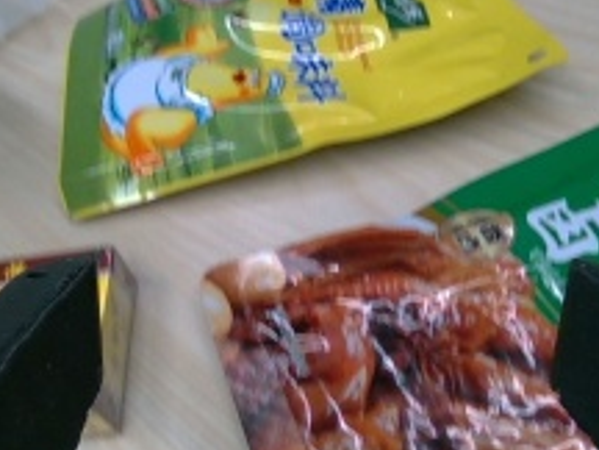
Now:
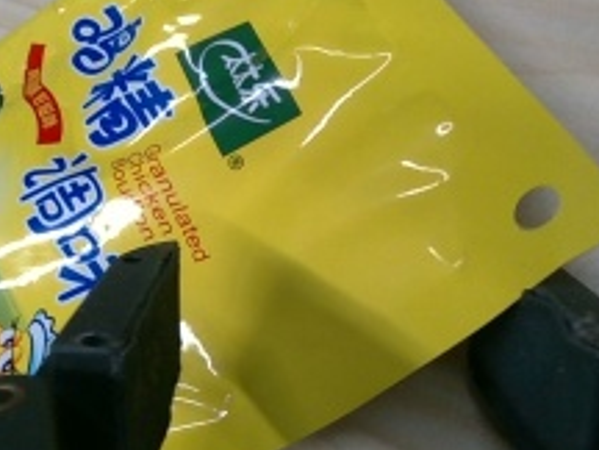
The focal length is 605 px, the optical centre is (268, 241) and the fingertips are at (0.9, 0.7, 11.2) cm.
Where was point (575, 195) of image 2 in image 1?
[552, 52]
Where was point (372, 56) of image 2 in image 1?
[470, 12]
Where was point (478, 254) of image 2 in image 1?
[506, 64]
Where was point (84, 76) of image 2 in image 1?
out of view
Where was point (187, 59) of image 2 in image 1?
out of view
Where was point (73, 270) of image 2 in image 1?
[300, 55]
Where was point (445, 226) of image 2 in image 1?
[494, 63]
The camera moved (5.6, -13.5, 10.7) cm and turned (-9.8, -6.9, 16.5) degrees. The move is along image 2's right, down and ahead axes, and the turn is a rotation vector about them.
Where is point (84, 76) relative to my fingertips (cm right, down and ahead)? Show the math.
Match in image 1: out of view, so can't triangulate
Depth by eye ≈ 15.1 cm
Right of the camera = (x - centre x) × depth / focal length = (84 - 268) × 15.1 / 605 = -4.6 cm
Down from the camera = (y - centre y) × depth / focal length = (76 - 241) × 15.1 / 605 = -4.1 cm
Offset = (right, down, depth) - fingertips = (-4.6, -4.1, 15.1) - (0.9, 0.7, 11.2) = (-5.5, -4.8, 3.9) cm
Would the fingertips close on that exact spot? no
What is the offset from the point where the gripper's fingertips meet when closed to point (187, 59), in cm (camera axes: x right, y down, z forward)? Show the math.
Match in image 1: out of view, so can't triangulate
Depth by eye ≈ 14.2 cm
Right of the camera = (x - centre x) × depth / focal length = (187 - 268) × 14.2 / 605 = -1.9 cm
Down from the camera = (y - centre y) × depth / focal length = (59 - 241) × 14.2 / 605 = -4.3 cm
Offset = (right, down, depth) - fingertips = (-1.9, -4.3, 14.2) - (0.9, 0.7, 11.2) = (-2.8, -5.0, 3.0) cm
Would the fingertips close on that exact spot? no
